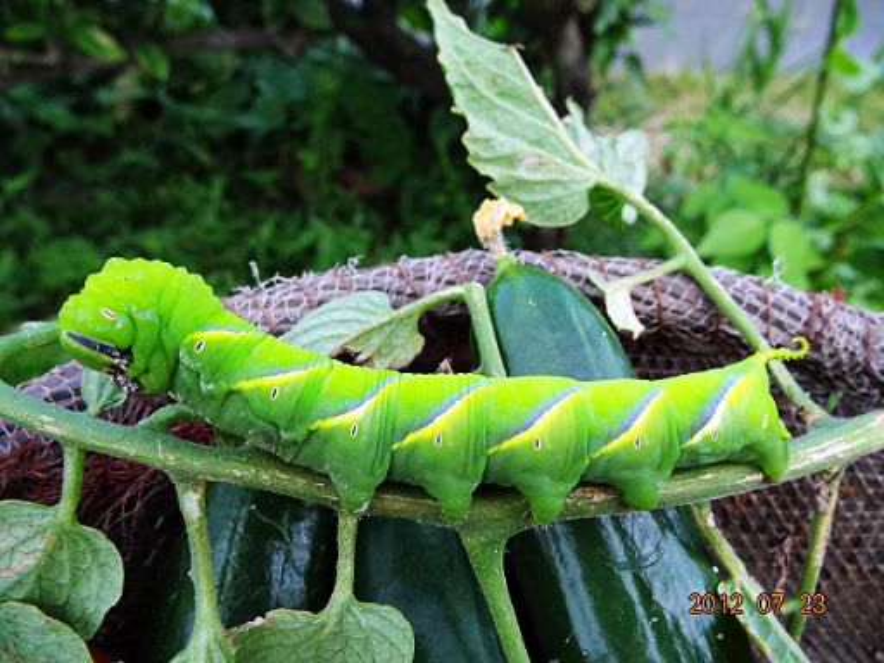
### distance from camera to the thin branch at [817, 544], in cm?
19 cm

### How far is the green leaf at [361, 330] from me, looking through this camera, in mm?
189 mm

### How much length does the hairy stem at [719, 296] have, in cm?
4 cm

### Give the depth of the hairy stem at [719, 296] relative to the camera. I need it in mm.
204 mm

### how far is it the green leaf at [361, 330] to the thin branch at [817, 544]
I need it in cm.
6 cm

